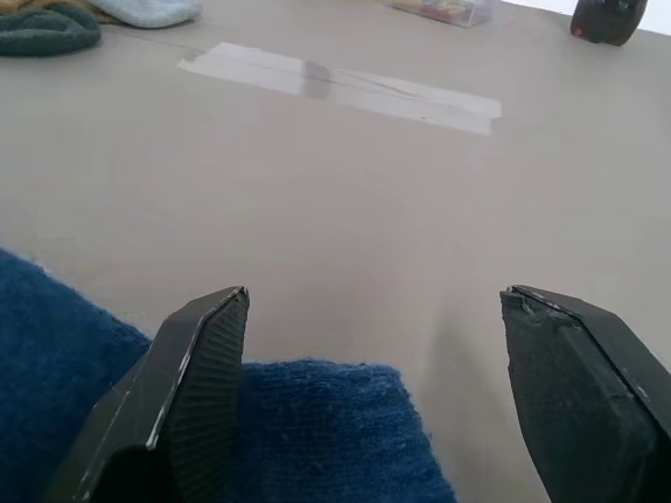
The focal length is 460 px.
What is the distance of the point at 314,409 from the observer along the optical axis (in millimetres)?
93

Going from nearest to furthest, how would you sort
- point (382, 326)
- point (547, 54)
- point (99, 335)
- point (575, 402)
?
point (575, 402) < point (99, 335) < point (382, 326) < point (547, 54)

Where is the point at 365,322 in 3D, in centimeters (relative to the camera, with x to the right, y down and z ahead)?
(0.8, 1.9, 12.1)

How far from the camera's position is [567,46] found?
1.382 ft

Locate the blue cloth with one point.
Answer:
(301, 441)

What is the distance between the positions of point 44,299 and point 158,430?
4.8cm

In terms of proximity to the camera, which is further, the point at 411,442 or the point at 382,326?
the point at 382,326

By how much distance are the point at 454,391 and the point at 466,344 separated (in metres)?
0.017

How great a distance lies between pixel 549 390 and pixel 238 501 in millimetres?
57

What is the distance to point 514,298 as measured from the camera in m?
0.097

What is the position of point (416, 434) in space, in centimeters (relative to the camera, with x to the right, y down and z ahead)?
(1.6, 3.7, 9.2)

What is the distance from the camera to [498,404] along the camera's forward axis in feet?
0.341

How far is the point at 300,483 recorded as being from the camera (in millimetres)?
84

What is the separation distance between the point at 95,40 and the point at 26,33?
0.033m

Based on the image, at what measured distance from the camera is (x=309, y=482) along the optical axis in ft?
0.277

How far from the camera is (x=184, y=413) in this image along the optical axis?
0.205ft

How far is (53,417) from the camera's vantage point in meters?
0.076

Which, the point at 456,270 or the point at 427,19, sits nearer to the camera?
the point at 456,270
